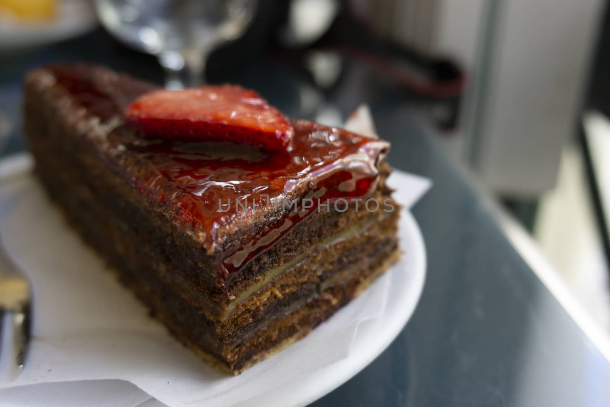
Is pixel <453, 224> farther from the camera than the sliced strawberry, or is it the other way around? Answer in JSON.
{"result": "pixel <453, 224>"}
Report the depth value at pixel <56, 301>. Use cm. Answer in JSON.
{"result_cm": 23.1}
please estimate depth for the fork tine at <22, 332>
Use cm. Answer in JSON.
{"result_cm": 21.7}
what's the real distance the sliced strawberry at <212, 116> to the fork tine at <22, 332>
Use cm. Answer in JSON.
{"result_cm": 7.4}
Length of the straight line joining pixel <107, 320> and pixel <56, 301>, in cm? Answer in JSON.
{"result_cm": 1.7}
